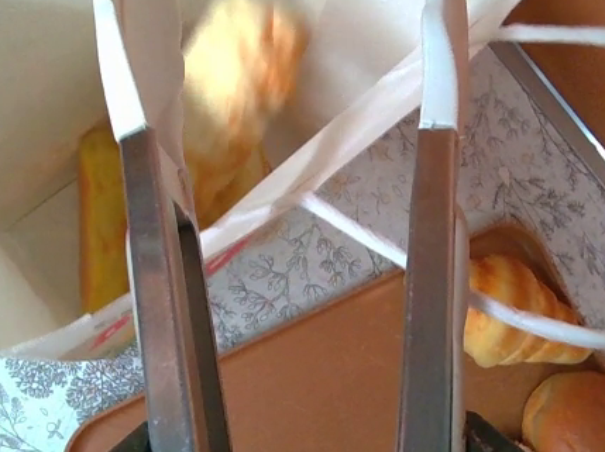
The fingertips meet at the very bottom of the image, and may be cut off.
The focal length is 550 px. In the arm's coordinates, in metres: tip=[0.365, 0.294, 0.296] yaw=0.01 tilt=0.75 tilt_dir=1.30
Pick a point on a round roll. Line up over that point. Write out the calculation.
Round roll: at (588, 434)
Where the gripper would land: (203, 406)
Offset right in the image ≈ 0.255 m
Offset up in the image ≈ -0.024 m
Image right, in the arm's axes = (cos(yaw), sin(yaw)) = (cos(0.01), sin(0.01)) = (1.000, 0.010)
Image up, in the arm's axes = (-sin(yaw), cos(yaw)) = (-0.010, 1.000)
Move = offset right × image right + offset up × image up = 0.255 × (1.000, 0.010) + (-0.024) × (-0.010, 1.000) = (0.255, -0.021) m
New position = tip + move = (0.365, 0.294) + (0.255, -0.021) = (0.620, 0.273) m
Length of the move = √(0.255² + (-0.021)²) = 0.256 m
Lined up before moving (within 0.02 m)? 0.256 ≥ 0.02, so no
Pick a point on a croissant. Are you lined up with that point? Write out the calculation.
Croissant: at (505, 340)
Where the gripper would land: (203, 406)
Offset right in the image ≈ 0.197 m
Offset up in the image ≈ 0.040 m
Image right, in the arm's axes = (cos(yaw), sin(yaw)) = (cos(0.01), sin(0.01)) = (1.000, 0.010)
Image up, in the arm's axes = (-sin(yaw), cos(yaw)) = (-0.010, 1.000)
Move = offset right × image right + offset up × image up = 0.197 × (1.000, 0.010) + 0.040 × (-0.010, 1.000) = (0.197, 0.042) m
New position = tip + move = (0.365, 0.294) + (0.197, 0.042) = (0.562, 0.336) m
Length of the move = √(0.197² + 0.042²) = 0.201 m
Lined up (within 0.02 m)? 0.201 ≥ 0.02, so no
